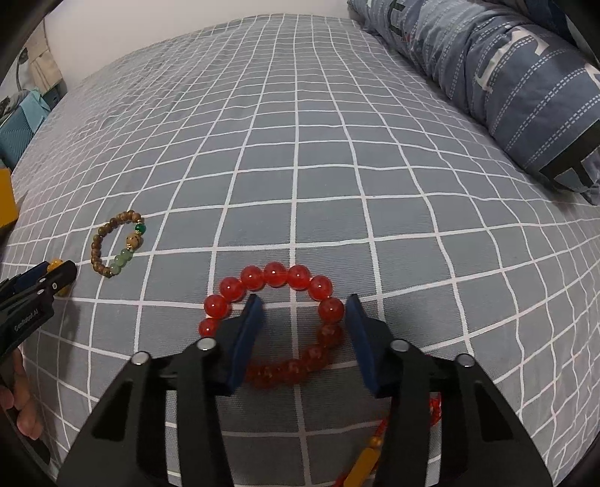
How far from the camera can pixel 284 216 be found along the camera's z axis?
6.01 inches

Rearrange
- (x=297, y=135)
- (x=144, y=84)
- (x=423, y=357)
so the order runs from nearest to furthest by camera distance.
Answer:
1. (x=423, y=357)
2. (x=297, y=135)
3. (x=144, y=84)

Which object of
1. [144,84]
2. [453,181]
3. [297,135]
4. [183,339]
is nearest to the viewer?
[183,339]

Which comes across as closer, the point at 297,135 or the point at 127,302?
the point at 127,302

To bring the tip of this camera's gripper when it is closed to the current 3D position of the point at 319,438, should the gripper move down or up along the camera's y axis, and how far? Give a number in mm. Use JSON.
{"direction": "down", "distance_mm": 61}

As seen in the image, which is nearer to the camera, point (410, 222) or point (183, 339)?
point (183, 339)

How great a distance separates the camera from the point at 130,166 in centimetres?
19.5

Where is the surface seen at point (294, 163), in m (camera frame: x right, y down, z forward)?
(-0.010, -0.066, 0.183)

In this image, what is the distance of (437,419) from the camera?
0.078 meters

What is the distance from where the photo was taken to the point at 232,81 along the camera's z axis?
0.313m

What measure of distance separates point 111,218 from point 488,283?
294 millimetres

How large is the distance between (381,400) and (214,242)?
13.6 cm

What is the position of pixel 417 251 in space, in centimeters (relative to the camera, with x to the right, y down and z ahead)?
(7.0, 0.5, 13.4)

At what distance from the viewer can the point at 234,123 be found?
0.227 metres

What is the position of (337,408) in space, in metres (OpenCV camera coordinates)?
(0.015, 0.082, 0.093)

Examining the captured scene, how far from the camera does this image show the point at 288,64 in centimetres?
34.9

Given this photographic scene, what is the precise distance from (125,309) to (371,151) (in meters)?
0.234

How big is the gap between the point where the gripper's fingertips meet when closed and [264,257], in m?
0.039

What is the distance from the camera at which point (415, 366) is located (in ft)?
0.208

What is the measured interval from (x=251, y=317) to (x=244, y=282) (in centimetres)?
3.3

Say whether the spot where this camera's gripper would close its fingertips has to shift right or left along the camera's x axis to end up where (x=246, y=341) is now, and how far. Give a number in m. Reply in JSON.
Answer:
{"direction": "left", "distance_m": 0.025}

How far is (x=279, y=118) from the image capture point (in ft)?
0.752

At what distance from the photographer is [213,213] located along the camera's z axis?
15.5 cm

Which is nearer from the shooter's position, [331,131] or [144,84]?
[331,131]

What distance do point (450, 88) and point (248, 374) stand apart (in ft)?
1.568

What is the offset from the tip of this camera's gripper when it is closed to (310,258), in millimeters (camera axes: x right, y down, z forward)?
(1, -28, 6)

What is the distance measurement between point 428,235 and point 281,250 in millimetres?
97
